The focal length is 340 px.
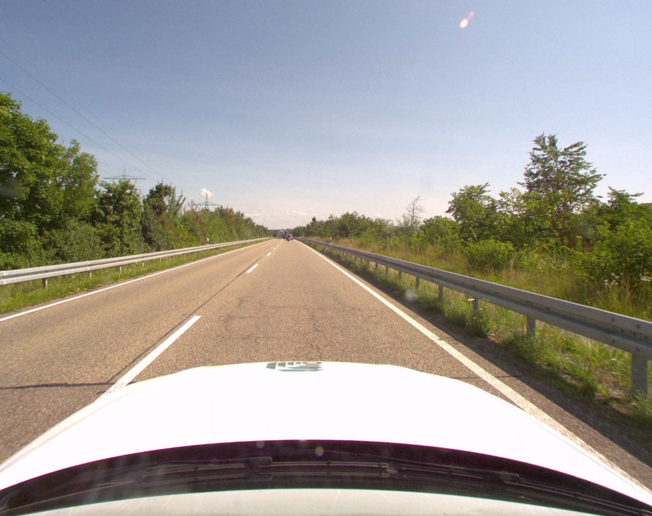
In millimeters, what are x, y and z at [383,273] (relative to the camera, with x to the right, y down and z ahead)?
(1823, 506, 11884)

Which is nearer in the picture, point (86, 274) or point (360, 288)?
point (360, 288)

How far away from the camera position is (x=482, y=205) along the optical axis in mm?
21022

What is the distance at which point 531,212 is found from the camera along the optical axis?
48.7 ft

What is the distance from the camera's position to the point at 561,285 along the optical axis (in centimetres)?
922

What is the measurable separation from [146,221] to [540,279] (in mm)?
21725

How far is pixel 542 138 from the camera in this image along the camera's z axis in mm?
20102

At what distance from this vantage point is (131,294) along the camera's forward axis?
8758 mm

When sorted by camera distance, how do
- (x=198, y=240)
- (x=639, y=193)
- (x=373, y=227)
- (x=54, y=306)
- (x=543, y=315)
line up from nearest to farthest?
1. (x=543, y=315)
2. (x=54, y=306)
3. (x=639, y=193)
4. (x=198, y=240)
5. (x=373, y=227)

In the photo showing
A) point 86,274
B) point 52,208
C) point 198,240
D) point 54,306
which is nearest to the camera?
point 54,306

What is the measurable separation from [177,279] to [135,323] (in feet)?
20.1

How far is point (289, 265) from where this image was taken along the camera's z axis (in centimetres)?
1646

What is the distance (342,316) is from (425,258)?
12181 millimetres

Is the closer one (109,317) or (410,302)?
(109,317)

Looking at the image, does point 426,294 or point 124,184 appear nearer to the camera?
point 426,294

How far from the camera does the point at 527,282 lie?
10543mm

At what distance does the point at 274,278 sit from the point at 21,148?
33.4 feet

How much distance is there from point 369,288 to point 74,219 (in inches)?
582

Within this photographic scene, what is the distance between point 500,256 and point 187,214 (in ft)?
104

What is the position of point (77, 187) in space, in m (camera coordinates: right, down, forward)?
(-12.10, -3.34, 15.20)

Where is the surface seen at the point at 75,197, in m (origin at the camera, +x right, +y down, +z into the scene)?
(-14.21, -3.31, 17.73)

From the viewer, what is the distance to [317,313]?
6661mm

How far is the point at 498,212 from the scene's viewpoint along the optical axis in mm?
19155
